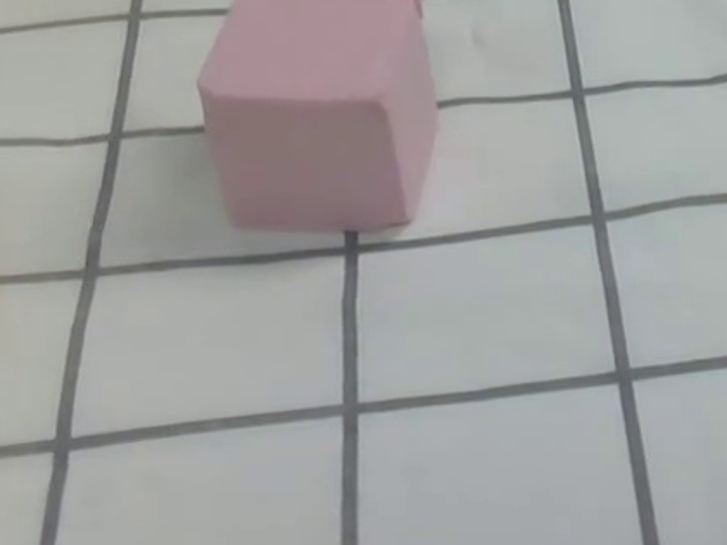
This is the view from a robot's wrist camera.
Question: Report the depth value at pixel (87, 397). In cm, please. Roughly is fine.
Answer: That's 29 centimetres.

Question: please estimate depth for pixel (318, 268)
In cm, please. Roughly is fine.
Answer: Roughly 31 centimetres.

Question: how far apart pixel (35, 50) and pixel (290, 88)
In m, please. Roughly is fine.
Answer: roughly 0.10 metres

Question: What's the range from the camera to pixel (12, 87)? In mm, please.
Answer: Looks like 357 millimetres.

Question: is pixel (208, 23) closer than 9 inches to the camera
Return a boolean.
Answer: False

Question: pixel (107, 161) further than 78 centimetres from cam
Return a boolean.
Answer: False

